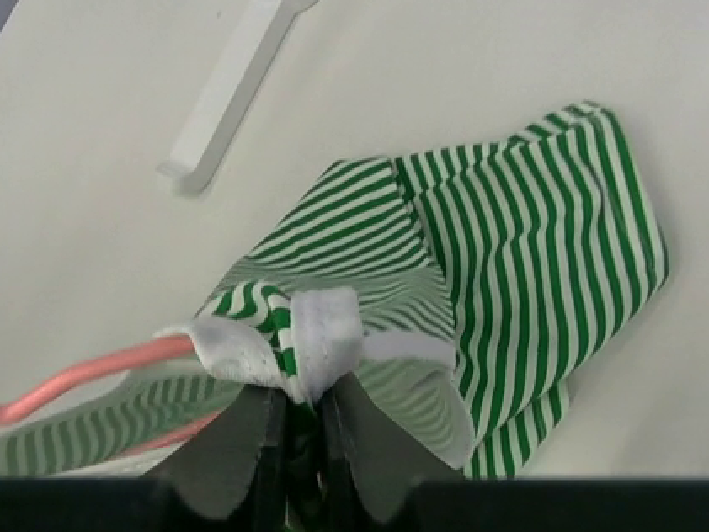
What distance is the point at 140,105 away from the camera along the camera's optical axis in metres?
0.526

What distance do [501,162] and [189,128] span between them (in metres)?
0.227

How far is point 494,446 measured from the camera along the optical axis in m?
0.345

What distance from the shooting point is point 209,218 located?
47.1 cm

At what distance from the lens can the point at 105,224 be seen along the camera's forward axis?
1.669 ft

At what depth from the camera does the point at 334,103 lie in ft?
1.493

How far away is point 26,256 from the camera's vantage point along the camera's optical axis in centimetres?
53.5

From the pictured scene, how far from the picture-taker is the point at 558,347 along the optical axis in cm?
34.5

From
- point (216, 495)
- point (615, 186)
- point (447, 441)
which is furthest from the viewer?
point (615, 186)

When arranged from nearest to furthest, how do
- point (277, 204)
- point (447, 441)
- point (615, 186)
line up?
point (447, 441), point (615, 186), point (277, 204)

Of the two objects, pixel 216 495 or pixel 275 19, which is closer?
pixel 216 495

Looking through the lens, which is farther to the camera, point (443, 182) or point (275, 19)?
point (275, 19)

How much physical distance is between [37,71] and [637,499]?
65.8 centimetres

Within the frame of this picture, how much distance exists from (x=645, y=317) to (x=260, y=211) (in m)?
0.250

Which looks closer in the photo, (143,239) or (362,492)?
(362,492)

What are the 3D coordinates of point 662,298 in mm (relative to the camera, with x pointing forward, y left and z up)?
(350, -159, -17)

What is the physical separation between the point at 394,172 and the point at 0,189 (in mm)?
376

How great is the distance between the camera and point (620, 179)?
356mm

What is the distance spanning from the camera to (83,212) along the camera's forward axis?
52.2 centimetres

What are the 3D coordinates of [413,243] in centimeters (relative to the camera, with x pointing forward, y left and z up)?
(38.6, -3.4, 1.3)

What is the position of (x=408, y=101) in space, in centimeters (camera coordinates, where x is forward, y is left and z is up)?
(43.4, -3.4, 10.7)

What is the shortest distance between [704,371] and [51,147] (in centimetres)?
51.2

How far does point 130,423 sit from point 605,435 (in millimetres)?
244
